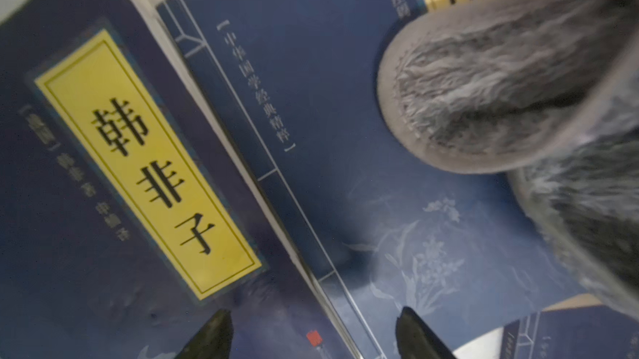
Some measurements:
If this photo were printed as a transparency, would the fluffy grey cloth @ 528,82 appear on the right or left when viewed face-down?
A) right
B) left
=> B
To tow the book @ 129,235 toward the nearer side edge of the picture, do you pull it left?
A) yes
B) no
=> A
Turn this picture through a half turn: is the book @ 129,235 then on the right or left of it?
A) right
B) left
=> A
